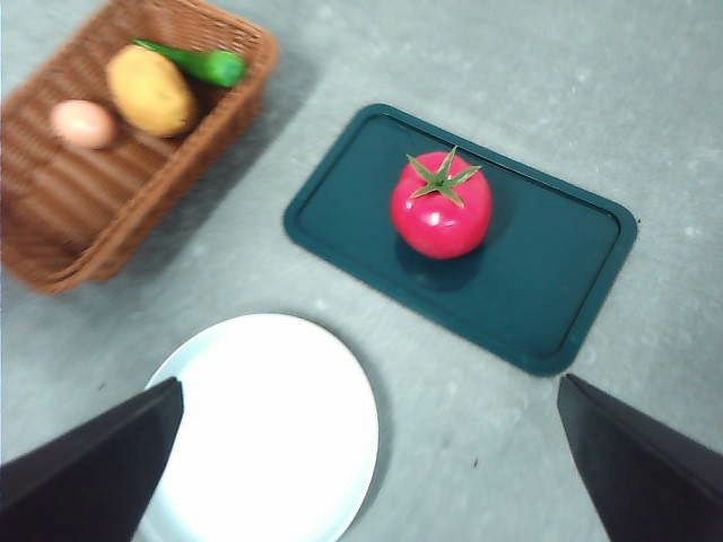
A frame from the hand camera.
How close are the fingertips to the dark tray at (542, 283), distance-wise?
a: 10 cm
b: 6 cm
c: 18 cm
d: 31 cm
d
What is the forward (approach-axis) distance from the jaw tips to the glossy red tomato?
a: 26 cm
b: 53 cm
a
Can you tell how far the white plate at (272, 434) is from the camera?
a: 162 cm
b: 19 cm
c: 79 cm
d: 38 cm
d
How far do the fingertips need to slide left or right to match up with the white plate?
a: 7 cm right
b: 7 cm left
b
Should the jaws be shifted right to match up with the glossy red tomato?
a: Yes
b: No
a
